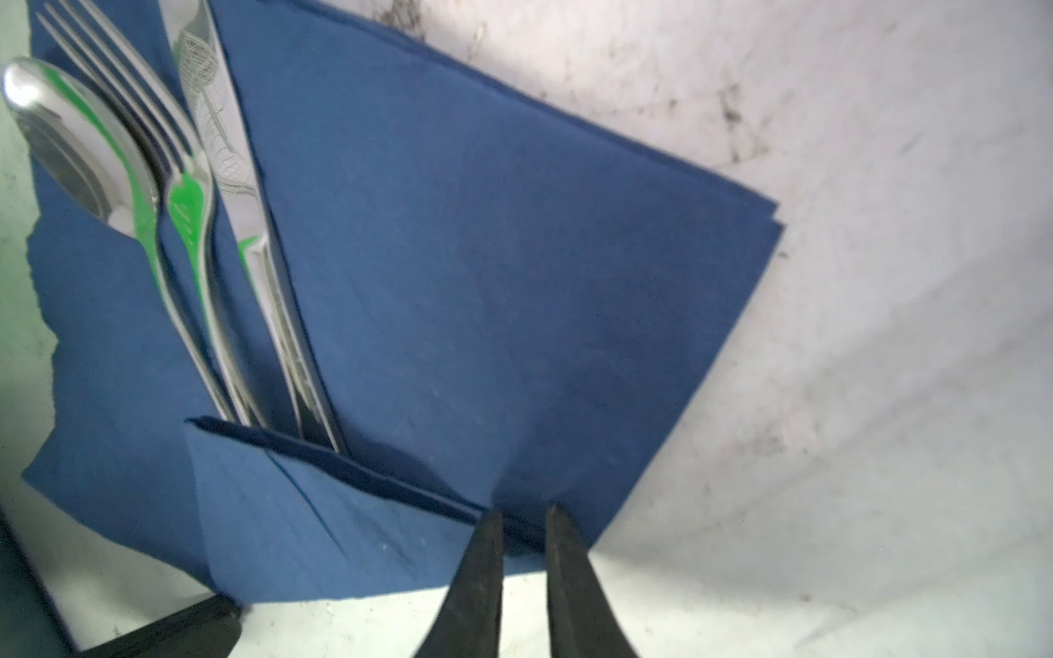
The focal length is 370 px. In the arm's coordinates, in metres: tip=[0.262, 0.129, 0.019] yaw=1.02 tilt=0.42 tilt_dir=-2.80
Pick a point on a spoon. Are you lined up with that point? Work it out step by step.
Spoon: pixel (89, 176)
Going straight down, the gripper lands at: (517, 528)
Offset right in the image: about -0.124 m
Offset up in the image: about 0.085 m
Image right, in the arm's axes = (cos(yaw), sin(yaw)) = (cos(1.02), sin(1.02)) = (0.523, 0.852)
Image up, in the arm's axes = (-sin(yaw), cos(yaw)) = (-0.852, 0.523)
Move = offset right * image right + offset up * image up = -0.124 * (0.523, 0.852) + 0.085 * (-0.852, 0.523) = (-0.137, -0.061) m
New position = tip + move = (0.262, 0.129) + (-0.137, -0.061) = (0.125, 0.068) m
Length of the move = sqrt((-0.137)^2 + (-0.061)^2) = 0.150 m
Lined up (within 0.02 m)? 0.150 >= 0.02, so no
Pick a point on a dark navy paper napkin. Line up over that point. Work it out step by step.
Dark navy paper napkin: pixel (524, 268)
Going straight down, the gripper lands at: (517, 528)
Offset right in the image: about 0.003 m
Offset up in the image: about 0.062 m
Image right, in the arm's axes = (cos(yaw), sin(yaw)) = (cos(1.02), sin(1.02)) = (0.523, 0.852)
Image up, in the arm's axes = (-sin(yaw), cos(yaw)) = (-0.852, 0.523)
Move = offset right * image right + offset up * image up = 0.003 * (0.523, 0.852) + 0.062 * (-0.852, 0.523) = (-0.051, 0.035) m
New position = tip + move = (0.262, 0.129) + (-0.051, 0.035) = (0.211, 0.164) m
Length of the move = sqrt((-0.051)^2 + 0.035^2) = 0.062 m
Lined up already (within 0.02 m)? 0.062 >= 0.02, so no
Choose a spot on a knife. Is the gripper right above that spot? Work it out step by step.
Knife: pixel (206, 83)
Going straight down, the gripper lands at: (517, 528)
Offset right in the image: about -0.082 m
Offset up in the image: about 0.105 m
Image right, in the arm's axes = (cos(yaw), sin(yaw)) = (cos(1.02), sin(1.02)) = (0.523, 0.852)
Image up, in the arm's axes = (-sin(yaw), cos(yaw)) = (-0.852, 0.523)
Move = offset right * image right + offset up * image up = -0.082 * (0.523, 0.852) + 0.105 * (-0.852, 0.523) = (-0.132, -0.015) m
New position = tip + move = (0.262, 0.129) + (-0.132, -0.015) = (0.130, 0.114) m
Length of the move = sqrt((-0.132)^2 + (-0.015)^2) = 0.133 m
Lined up (within 0.02 m)? 0.133 >= 0.02, so no
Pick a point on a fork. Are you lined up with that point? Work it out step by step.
Fork: pixel (173, 147)
Going straight down, the gripper lands at: (517, 528)
Offset right in the image: about -0.101 m
Offset up in the image: about 0.093 m
Image right, in the arm's axes = (cos(yaw), sin(yaw)) = (cos(1.02), sin(1.02)) = (0.523, 0.852)
Image up, in the arm's axes = (-sin(yaw), cos(yaw)) = (-0.852, 0.523)
Move = offset right * image right + offset up * image up = -0.101 * (0.523, 0.852) + 0.093 * (-0.852, 0.523) = (-0.132, -0.037) m
New position = tip + move = (0.262, 0.129) + (-0.132, -0.037) = (0.130, 0.092) m
Length of the move = sqrt((-0.132)^2 + (-0.037)^2) = 0.137 m
Lined up (within 0.02 m)? 0.137 >= 0.02, so no
